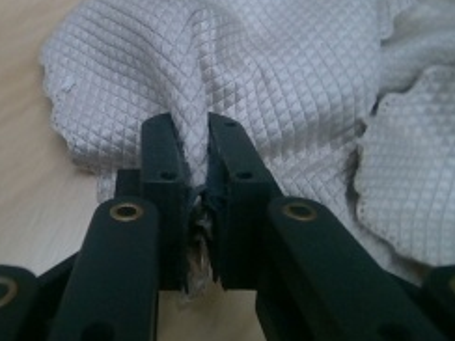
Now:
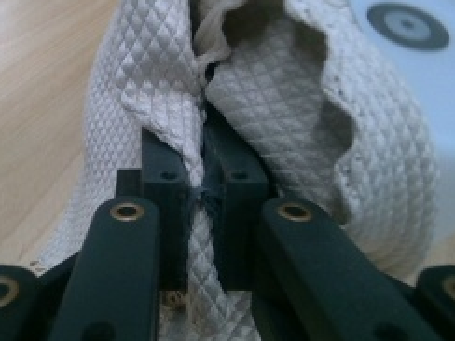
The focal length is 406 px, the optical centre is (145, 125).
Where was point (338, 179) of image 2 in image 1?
moved
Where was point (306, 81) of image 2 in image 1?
moved
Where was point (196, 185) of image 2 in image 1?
moved
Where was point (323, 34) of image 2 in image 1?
moved
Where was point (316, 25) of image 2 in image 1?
moved
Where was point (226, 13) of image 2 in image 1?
moved
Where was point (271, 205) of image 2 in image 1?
on the gripper
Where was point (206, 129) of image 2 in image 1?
moved
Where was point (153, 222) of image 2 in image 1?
on the gripper
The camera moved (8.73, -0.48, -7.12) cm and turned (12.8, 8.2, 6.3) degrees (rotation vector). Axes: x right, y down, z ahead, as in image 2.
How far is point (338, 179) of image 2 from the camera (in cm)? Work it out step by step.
Match in image 1: it moved, so can't triangulate
Estimated depth ≈ 7.3 cm
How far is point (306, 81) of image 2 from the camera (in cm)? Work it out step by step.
Match in image 1: it moved, so can't triangulate
Estimated depth ≈ 8.0 cm
